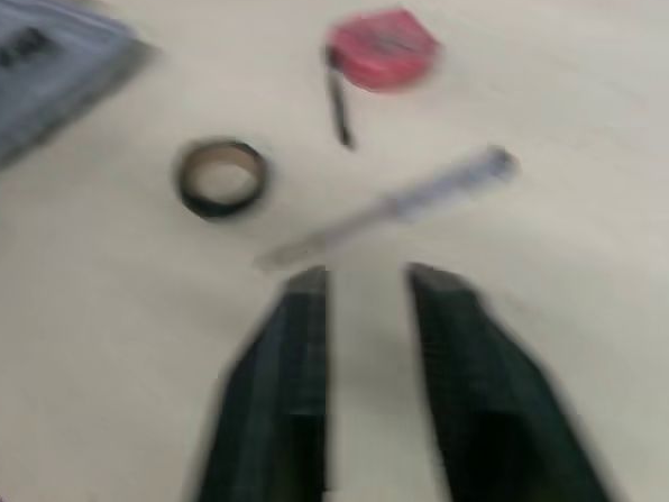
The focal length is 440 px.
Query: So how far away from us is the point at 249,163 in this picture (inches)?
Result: 9.0 in
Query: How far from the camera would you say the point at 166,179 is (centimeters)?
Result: 22.3 cm
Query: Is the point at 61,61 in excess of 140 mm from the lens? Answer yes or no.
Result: yes
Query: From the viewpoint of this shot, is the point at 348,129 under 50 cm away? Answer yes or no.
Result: yes
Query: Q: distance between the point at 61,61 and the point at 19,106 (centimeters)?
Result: 4.3 cm
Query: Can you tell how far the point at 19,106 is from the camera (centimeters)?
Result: 24.0 cm
